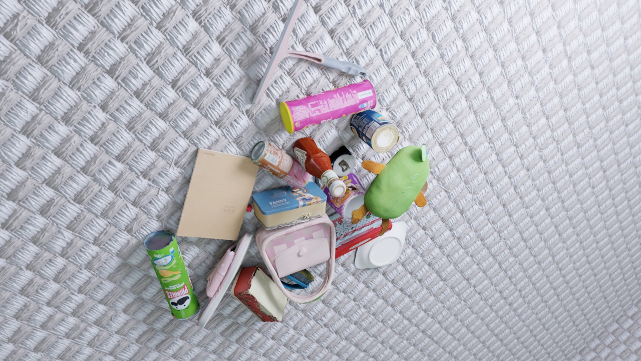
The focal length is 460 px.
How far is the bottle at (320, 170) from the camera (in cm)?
101.7
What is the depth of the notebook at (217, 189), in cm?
105.2
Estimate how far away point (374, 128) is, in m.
1.05
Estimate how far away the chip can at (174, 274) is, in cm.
109.1
